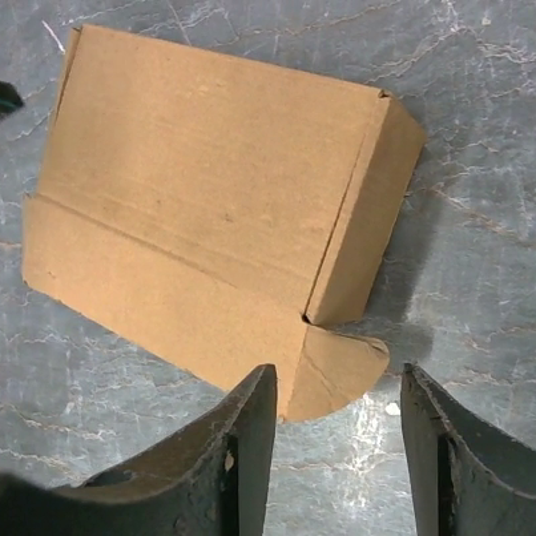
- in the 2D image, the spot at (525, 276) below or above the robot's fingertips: Above.
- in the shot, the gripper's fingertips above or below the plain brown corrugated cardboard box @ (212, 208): Below.
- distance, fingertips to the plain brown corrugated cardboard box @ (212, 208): 11.2 centimeters.
